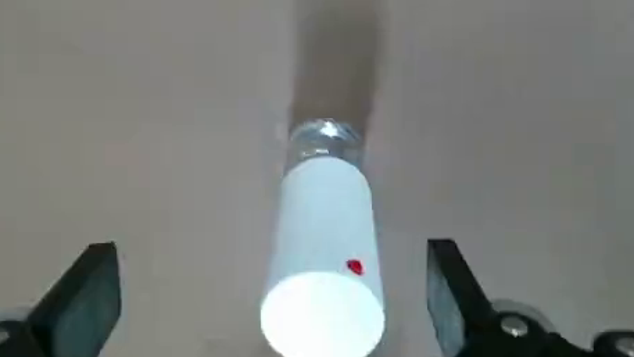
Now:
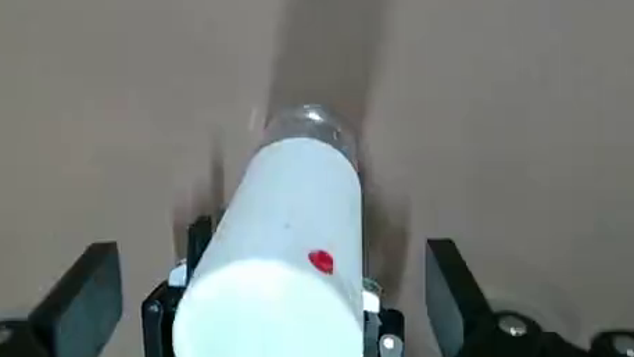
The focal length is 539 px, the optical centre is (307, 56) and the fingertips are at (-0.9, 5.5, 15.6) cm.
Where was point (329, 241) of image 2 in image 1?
[358, 249]
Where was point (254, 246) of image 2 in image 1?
[305, 260]
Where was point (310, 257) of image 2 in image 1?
[347, 265]
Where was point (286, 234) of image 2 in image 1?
[327, 247]
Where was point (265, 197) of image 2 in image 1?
[309, 216]
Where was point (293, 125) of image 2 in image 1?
[315, 142]
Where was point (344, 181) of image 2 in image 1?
[360, 190]
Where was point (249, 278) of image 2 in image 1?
[306, 287]
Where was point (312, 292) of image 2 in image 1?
[352, 292]
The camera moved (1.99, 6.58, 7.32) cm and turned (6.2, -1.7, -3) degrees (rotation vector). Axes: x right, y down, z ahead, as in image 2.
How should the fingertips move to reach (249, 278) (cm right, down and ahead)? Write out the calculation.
Match in image 1: (306, 287)
Lens distortion: small
Without the rotation = (306, 287) rotated by (-6.2, 1.7, 3) degrees = (308, 360)
Disparity in y = 360 - 278 = 82 px
Pixels from centre = 360 - 56 = 304 px
Depth = (focal length * move down - pixels from centre * move ahead) / disparity = (539 * 6.58 - 304 * 7.32) / 82 = (3546.62 - 2225.28) / 82 = 1321.34 / 82 = 16.1 cm
Right of the camera = (x - centre x) * depth / focal length = (249 - 307) * 16.1 / 539 = -1.7 cm
Down from the camera = (y - centre y) * depth / focal length = (278 - 56) * 16.1 / 539 = 6.6 cm
From the fingertips = (right, down, depth) - fingertips = (-1.7, 6.6, 16.1) - (-0.9, 5.5, 15.6) = (-0.8, 1.1, 0.5) cm
Would the fingertips close on that exact spot? maybe
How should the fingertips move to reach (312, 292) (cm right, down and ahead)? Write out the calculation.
Match in image 1: (352, 292)
Lens distortion: small
Without the rotation = (352, 292) rotated by (-6.2, 1.7, 3) degrees = (356, 369)
Disparity in y = 369 - 292 = 77 px
Pixels from centre = 369 - 56 = 313 px
Depth = (focal length * move down - pixels from centre * move ahead) / disparity = (539 * 6.58 - 313 * 7.32) / 77 = (3546.62 - 2291.16) / 77 = 1255.46 / 77 = 16.3 cm
Right of the camera = (x - centre x) * depth / focal length = (312 - 307) * 16.3 / 539 = 0.2 cm
Down from the camera = (y - centre y) * depth / focal length = (292 - 56) * 16.3 / 539 = 7.1 cm
From the fingertips = (right, down, depth) - fingertips = (0.2, 7.1, 16.3) - (-0.9, 5.5, 15.6) = (1.1, 1.6, 0.7) cm
Would the fingertips close on that exact spot? no
